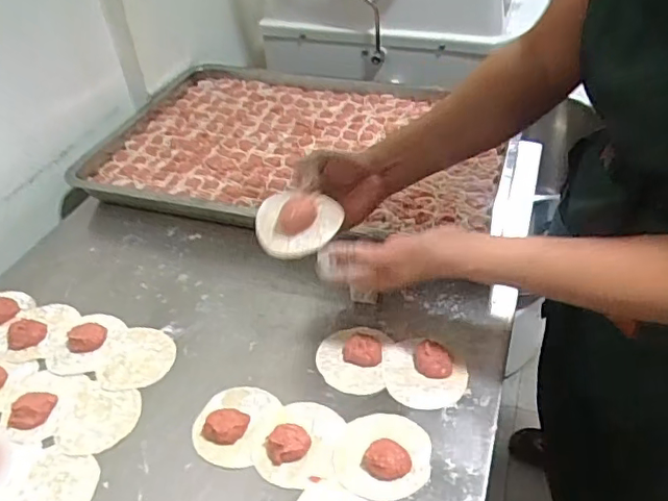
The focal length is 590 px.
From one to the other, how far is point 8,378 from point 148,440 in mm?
174

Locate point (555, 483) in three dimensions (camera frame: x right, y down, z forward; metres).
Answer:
(0.273, 0.286, 0.721)

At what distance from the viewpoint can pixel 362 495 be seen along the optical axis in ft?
1.611

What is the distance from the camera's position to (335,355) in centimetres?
59.9

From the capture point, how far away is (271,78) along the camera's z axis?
1.011m

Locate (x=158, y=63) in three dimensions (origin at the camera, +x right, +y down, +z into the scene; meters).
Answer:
(-0.329, -0.352, 1.101)

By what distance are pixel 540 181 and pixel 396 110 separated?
28.2 cm

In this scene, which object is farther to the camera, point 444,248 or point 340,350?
point 340,350

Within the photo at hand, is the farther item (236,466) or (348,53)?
(348,53)

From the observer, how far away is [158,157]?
2.797 ft

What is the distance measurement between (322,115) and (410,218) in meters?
0.300

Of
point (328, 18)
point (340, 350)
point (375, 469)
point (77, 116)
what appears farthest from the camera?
point (328, 18)

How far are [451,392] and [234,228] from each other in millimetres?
350

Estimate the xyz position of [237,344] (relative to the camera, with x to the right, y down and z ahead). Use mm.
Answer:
(-103, 100, 627)

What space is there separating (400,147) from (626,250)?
27.4cm

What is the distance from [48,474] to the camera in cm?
52.2

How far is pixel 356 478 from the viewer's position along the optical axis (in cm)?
50.2

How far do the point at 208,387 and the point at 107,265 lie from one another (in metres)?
0.244

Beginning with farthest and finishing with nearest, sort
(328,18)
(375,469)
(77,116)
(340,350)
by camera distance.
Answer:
(328,18) → (77,116) → (340,350) → (375,469)

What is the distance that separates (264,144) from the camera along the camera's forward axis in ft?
2.828

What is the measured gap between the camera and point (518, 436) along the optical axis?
132.6cm

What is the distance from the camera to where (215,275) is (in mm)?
699

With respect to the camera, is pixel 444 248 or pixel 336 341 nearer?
pixel 444 248
